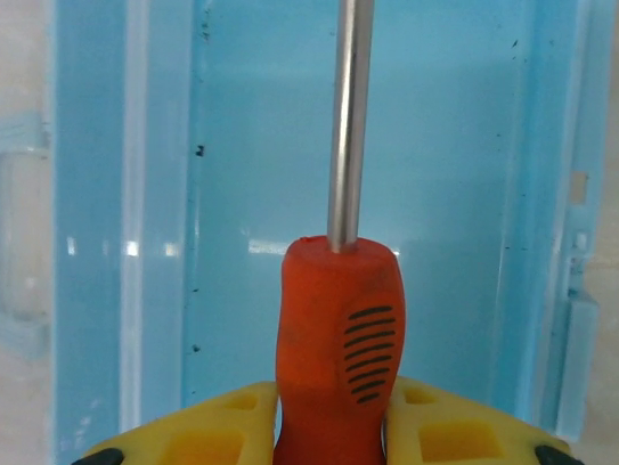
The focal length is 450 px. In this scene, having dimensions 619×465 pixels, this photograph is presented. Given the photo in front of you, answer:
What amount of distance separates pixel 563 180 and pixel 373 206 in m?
0.090

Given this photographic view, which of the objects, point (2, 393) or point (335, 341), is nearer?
point (335, 341)

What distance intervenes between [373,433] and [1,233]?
0.890 feet

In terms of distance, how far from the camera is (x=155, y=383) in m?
0.230

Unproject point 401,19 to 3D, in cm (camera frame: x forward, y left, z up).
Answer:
(17.2, -3.6, 8.2)

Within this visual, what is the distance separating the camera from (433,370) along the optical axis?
0.180 metres

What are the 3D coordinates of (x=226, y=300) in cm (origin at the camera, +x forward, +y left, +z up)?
(21.2, 3.9, -3.2)

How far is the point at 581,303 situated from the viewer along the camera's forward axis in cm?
10.1

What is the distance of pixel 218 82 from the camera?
0.202m

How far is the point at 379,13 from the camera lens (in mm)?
175

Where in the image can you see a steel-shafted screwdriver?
(336, 316)

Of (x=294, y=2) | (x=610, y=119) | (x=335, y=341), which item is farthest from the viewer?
(x=294, y=2)

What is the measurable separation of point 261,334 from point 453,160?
113 millimetres

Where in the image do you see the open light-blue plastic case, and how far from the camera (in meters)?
(462, 123), 0.169 meters

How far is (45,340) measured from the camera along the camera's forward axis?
0.837 feet

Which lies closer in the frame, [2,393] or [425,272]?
[425,272]

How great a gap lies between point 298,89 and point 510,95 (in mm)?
83

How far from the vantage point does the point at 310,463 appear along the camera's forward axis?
7.0 cm

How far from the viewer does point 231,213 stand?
0.206 m
